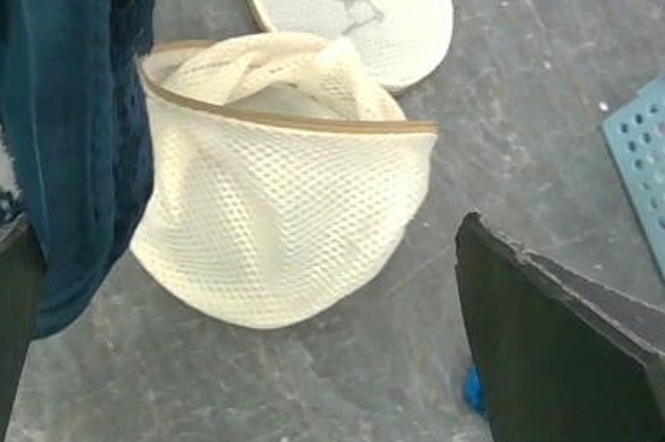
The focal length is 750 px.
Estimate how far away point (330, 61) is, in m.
0.432
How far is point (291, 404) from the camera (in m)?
0.418
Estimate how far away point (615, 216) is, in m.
0.543
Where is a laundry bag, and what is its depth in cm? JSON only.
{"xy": [292, 154], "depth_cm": 37.1}
